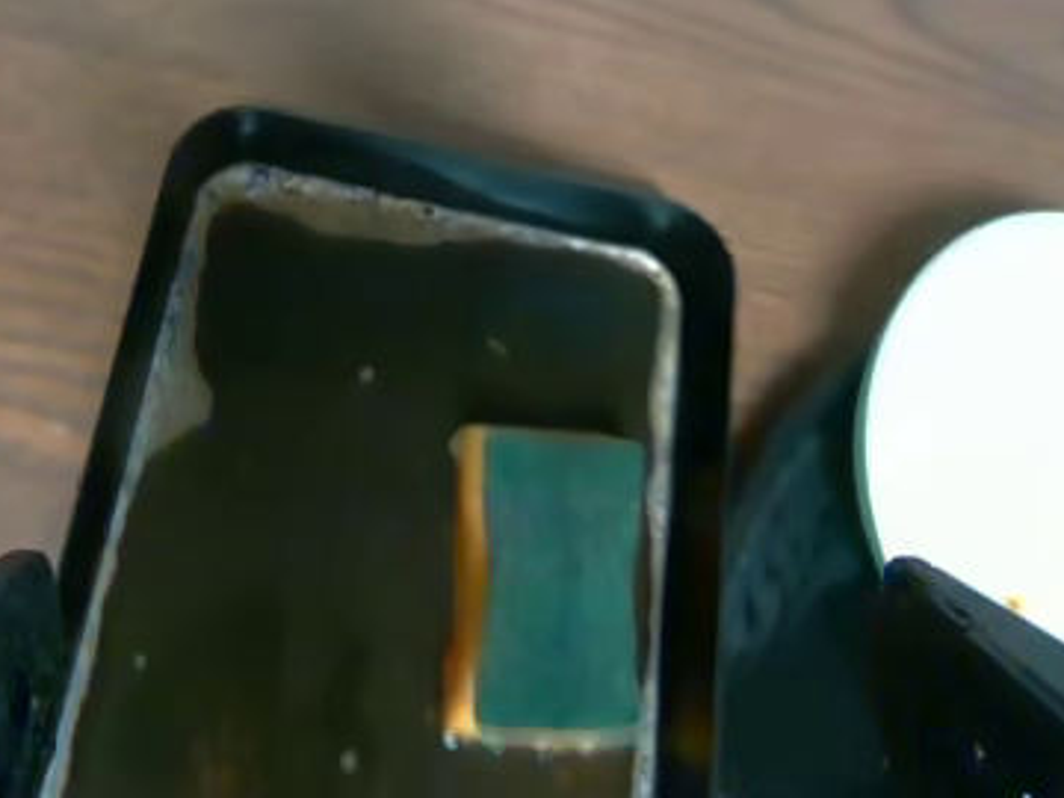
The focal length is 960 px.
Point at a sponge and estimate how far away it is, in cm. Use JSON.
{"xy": [548, 651], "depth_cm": 27.7}
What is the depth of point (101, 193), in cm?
31.9
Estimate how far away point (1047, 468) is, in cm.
34.8
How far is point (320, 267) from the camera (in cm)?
32.0
